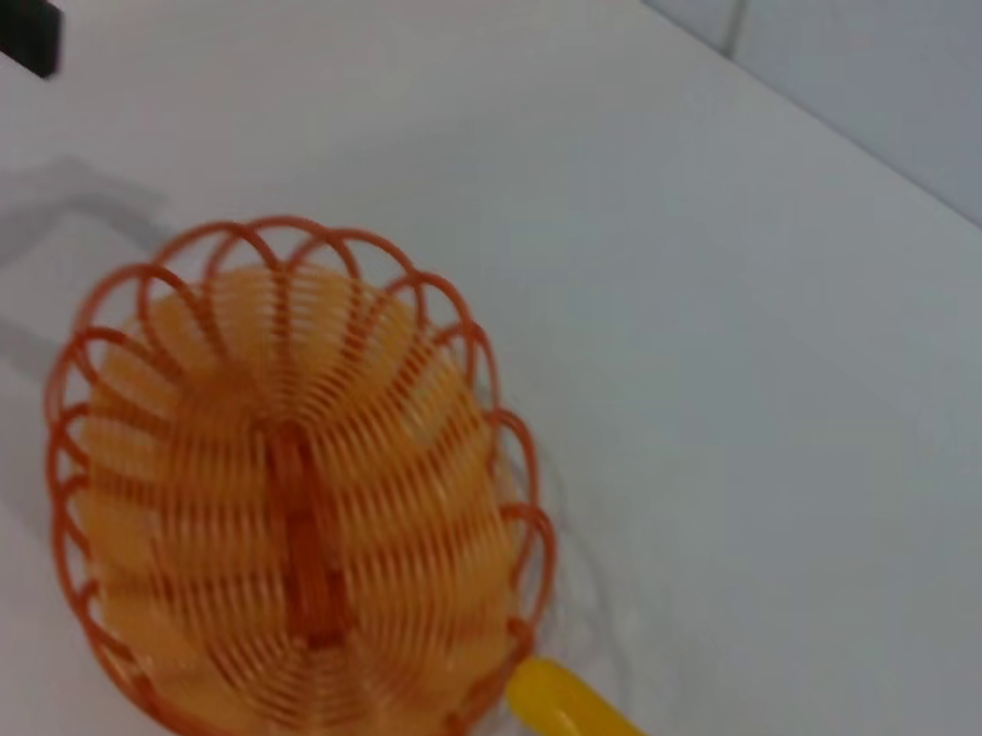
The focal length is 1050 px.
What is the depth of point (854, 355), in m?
0.364
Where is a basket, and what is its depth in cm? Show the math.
Pixel: (307, 548)
Edges: (54, 552), (531, 442)
Size in the image = sqrt((531 - 54)^2 + (552 - 442)^2) = 490 px
Real size: about 14.1 cm
Distance = focal length * real size / size in the image = 1050 * 14.1 / 490 = 30.2 cm
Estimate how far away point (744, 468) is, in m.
0.329
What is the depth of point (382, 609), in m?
0.284
